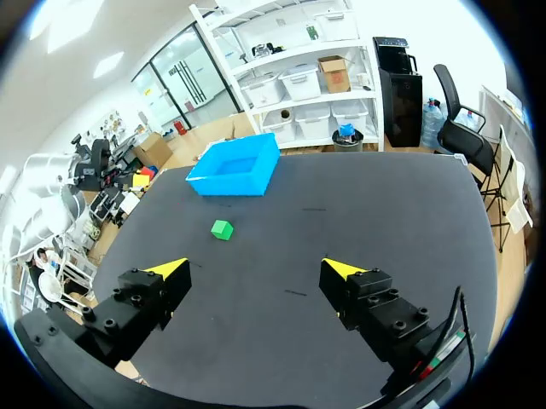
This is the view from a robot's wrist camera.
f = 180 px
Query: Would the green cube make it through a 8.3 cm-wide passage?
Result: Yes
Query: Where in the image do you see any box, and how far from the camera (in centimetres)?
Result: (236,167), 54.0 cm
